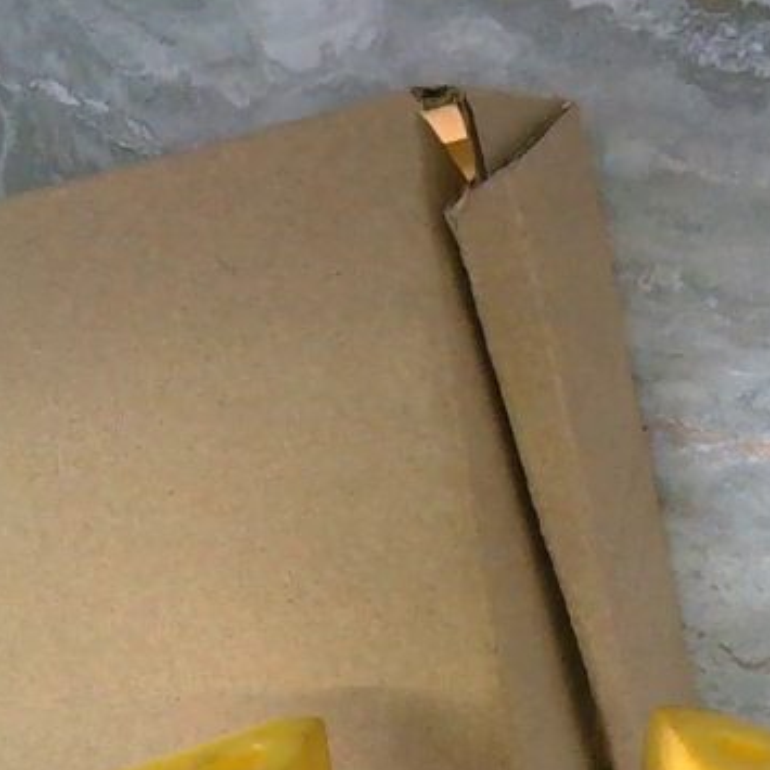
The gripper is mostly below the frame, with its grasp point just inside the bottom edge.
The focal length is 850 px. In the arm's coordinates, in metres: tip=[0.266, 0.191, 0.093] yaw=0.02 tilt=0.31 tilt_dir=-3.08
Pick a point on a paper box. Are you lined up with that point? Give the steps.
Paper box: at (178, 452)
Spot straight below the gripper: (545, 605)
Gap right in the picture ~ -0.050 m
Gap up in the picture ~ 0.020 m
Picture right, in the arm's axes = (cos(yaw), sin(yaw)) = (cos(0.02), sin(0.02)) = (1.000, 0.020)
Picture up, in the arm's axes = (-sin(yaw), cos(yaw)) = (-0.020, 1.000)
Move = gap right * picture right + gap up * picture up = -0.050 * (1.000, 0.020) + 0.020 * (-0.020, 1.000) = (-0.050, 0.019) m
New position = tip + move = (0.266, 0.191) + (-0.050, 0.019) = (0.216, 0.210) m
Distance to move = sqrt((-0.050)**2 + 0.019**2) = 0.053 m
Lined up (within 0.02 m)? 0.053 >= 0.02, so no
